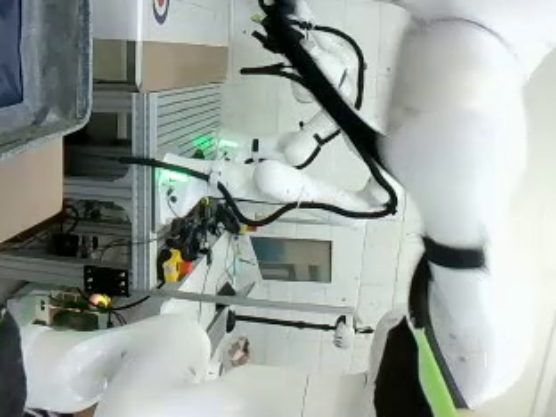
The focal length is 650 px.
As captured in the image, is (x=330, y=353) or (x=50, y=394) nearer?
(x=50, y=394)

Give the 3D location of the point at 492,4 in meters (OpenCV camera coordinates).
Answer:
(0.145, -0.131, 0.400)

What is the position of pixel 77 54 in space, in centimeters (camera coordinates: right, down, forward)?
(-25.2, -19.6, 77.9)

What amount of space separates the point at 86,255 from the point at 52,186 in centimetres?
116.4

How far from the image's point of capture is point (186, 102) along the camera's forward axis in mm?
2197

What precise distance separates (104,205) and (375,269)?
160.6 cm

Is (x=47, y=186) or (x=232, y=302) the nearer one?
(x=47, y=186)

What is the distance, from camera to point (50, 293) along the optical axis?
238.0cm

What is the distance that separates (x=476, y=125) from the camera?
0.397m

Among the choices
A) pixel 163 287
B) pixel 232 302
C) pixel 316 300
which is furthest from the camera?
pixel 316 300

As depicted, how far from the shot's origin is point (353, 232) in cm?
308.7

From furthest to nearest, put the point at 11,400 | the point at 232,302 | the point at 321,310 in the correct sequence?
the point at 321,310, the point at 232,302, the point at 11,400

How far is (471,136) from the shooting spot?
400 millimetres

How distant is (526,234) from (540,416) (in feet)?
3.714

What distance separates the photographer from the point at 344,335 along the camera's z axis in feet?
9.595

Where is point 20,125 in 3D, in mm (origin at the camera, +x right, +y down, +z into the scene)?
(-317, -102, 752)

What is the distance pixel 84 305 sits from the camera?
2218mm

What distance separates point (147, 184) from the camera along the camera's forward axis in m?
1.822

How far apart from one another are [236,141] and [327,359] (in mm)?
1358

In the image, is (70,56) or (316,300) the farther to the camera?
(316,300)

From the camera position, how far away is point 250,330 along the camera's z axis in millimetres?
3474

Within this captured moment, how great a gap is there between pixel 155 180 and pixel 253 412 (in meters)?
1.189

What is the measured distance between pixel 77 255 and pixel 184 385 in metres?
1.350
